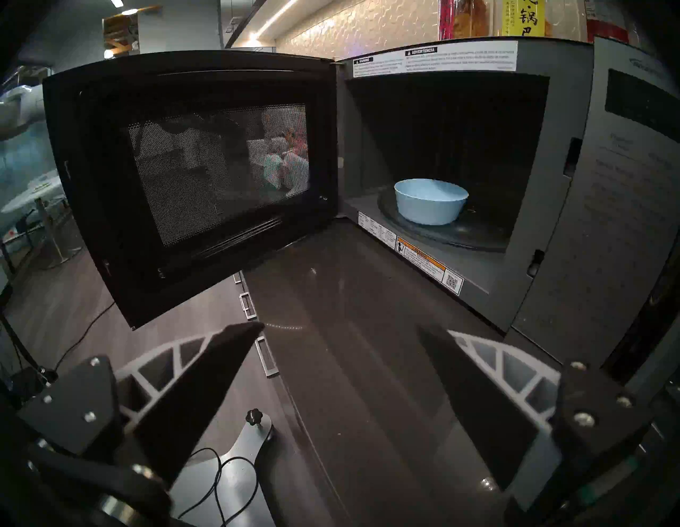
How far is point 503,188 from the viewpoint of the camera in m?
0.563

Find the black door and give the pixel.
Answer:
[202,184]

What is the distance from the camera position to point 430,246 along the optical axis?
0.378 meters

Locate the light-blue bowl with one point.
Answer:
(430, 200)

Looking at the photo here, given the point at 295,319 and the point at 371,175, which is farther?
the point at 371,175

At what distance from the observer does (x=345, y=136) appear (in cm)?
48.0

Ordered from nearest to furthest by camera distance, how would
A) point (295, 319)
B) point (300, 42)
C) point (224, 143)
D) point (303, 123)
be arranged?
point (295, 319) → point (224, 143) → point (303, 123) → point (300, 42)

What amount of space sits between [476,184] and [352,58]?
1.329ft

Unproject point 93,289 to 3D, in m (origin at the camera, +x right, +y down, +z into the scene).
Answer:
(-1.891, 0.252, 1.711)

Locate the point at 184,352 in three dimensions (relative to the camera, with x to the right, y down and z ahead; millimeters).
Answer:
(-48, 30, 76)

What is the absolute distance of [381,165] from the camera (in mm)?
556

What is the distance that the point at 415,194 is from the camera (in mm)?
457

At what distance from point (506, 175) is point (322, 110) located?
1.418 ft

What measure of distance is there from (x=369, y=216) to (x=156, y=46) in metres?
5.602

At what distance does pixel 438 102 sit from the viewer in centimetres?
54.6

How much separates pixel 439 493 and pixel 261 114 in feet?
1.699

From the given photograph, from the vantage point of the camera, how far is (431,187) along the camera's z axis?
45.3 centimetres

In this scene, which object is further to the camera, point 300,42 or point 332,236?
point 300,42

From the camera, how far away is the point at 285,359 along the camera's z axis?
273 mm
